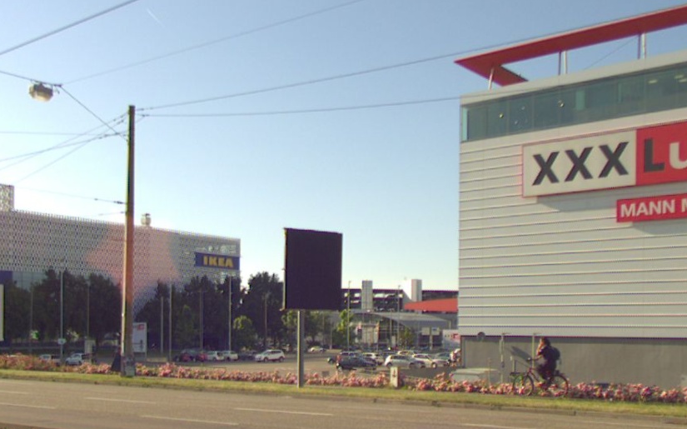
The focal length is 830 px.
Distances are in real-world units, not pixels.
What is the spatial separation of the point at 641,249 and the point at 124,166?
46.9 metres

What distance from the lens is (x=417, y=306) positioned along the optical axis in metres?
79.7

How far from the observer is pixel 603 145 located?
71.3m

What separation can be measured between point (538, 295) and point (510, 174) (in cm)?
1057

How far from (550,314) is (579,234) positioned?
22.1 ft

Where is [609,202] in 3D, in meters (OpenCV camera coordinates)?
(20.90, -0.70, 71.02)

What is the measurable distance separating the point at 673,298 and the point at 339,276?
150 feet

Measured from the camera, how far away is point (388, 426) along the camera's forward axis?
1620cm

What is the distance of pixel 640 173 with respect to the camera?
69.5 meters

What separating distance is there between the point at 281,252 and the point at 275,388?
16.3 ft

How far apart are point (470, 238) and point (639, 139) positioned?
51.5 ft

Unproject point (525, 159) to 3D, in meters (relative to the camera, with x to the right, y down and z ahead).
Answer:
(15.16, -4.28, 74.86)

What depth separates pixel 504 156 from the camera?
76.7 meters

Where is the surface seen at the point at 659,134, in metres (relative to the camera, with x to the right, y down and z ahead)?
(23.65, -5.61, 69.09)

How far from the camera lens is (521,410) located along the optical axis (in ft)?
71.6

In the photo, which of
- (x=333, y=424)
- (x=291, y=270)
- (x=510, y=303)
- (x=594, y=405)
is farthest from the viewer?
(x=510, y=303)

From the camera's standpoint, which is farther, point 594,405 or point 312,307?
point 312,307

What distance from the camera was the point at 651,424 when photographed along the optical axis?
18.9m

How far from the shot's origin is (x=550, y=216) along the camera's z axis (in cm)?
7359

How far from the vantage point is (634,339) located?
6866 cm

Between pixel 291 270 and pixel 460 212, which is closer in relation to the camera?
pixel 291 270

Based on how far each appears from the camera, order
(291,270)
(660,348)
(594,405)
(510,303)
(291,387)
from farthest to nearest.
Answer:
(510,303) > (660,348) > (291,387) > (291,270) > (594,405)
